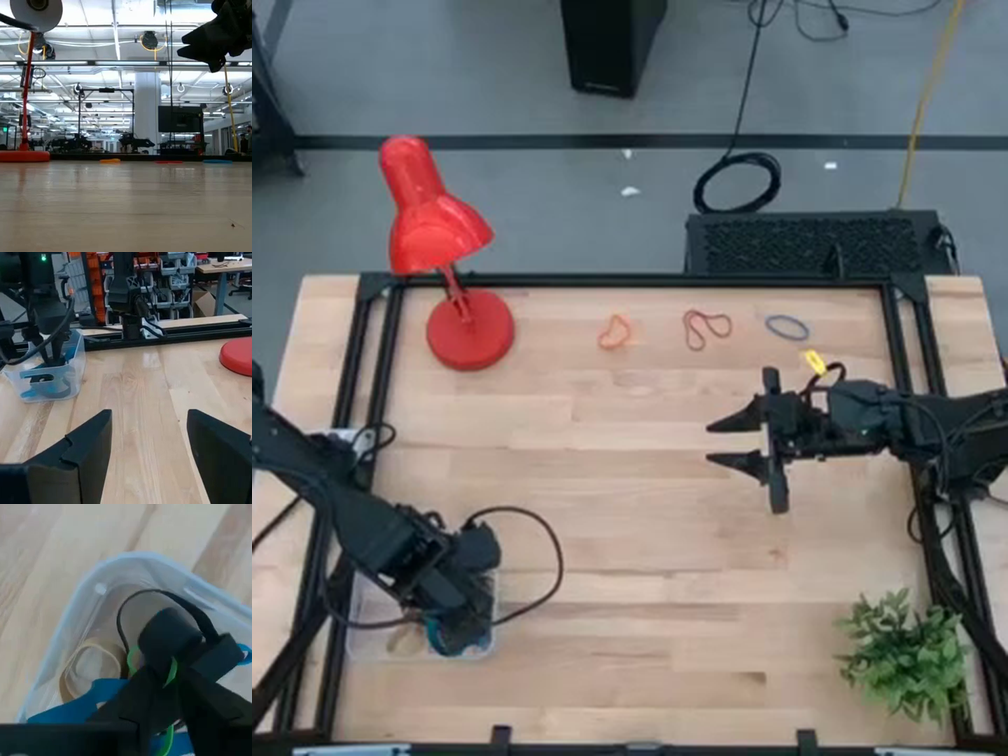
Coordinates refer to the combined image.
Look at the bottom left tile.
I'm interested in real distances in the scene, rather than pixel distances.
The Euclidean distance from the point at <59, 691> to the point at <92, 603> measures 7 cm.
The camera depth at the point at <76, 683> is 17 cm.
Between the point at <225, 697> and the point at <59, 691>, the nearer to the camera turns out to be the point at <225, 697>.
Of the point at <3, 575> and the point at <15, 703>, the one with the larger depth is the point at <15, 703>.
